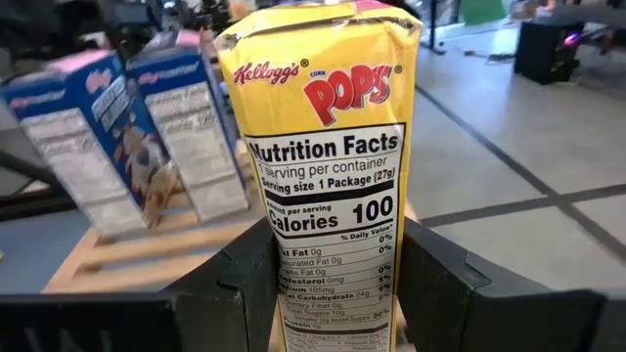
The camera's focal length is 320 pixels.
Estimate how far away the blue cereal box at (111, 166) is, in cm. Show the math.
Physical span ≈ 12.4 cm
Edge pixels: (52, 62), (146, 227)
Span in pixels = √((146 - 52)² + (227 - 62)²) = 190 px
Distance from the camera = focal length × physical span / span in pixels = 320 × 12.4 / 190 = 20.9 cm
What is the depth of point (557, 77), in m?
2.73
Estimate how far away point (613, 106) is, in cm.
228.0
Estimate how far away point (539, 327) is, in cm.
4.5
